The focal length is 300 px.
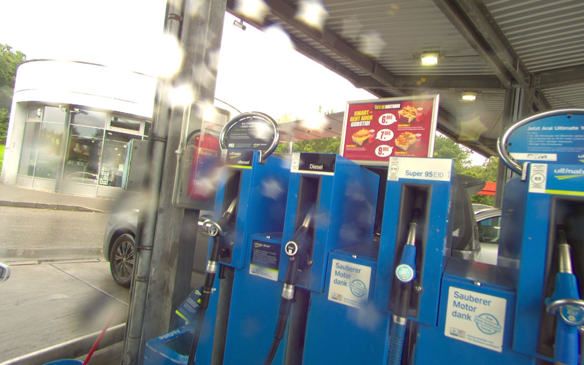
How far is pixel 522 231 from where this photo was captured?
1.25 meters

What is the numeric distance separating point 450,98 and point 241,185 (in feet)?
3.17

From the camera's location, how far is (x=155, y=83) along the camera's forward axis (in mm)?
2156

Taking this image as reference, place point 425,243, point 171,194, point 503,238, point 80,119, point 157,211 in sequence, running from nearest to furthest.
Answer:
1. point 503,238
2. point 171,194
3. point 425,243
4. point 157,211
5. point 80,119

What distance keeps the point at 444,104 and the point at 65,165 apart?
1570cm

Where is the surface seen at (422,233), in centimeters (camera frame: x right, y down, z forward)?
(95, 31, 223)

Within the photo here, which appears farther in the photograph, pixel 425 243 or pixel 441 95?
pixel 425 243

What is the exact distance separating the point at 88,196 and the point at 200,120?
45.2ft

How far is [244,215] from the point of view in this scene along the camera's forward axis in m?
2.96

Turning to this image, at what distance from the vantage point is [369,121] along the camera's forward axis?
53.0 inches

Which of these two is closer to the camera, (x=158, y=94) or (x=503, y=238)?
(x=503, y=238)

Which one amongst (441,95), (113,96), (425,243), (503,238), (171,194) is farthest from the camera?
(113,96)

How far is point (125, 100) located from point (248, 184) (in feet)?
45.8

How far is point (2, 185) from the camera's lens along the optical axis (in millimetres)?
12618

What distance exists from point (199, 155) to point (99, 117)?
15.9m

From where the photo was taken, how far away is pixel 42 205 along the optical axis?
9050mm

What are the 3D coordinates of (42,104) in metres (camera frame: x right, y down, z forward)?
(-11.12, -3.67, 13.31)

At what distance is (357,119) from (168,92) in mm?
1301

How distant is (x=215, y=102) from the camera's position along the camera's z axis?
1.92 meters

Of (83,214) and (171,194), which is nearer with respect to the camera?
(171,194)

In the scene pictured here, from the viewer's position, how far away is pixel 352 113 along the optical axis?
51.8 inches

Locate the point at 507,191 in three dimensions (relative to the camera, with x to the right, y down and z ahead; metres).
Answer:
(0.85, 0.00, 1.18)

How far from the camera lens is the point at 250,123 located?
52.4 inches
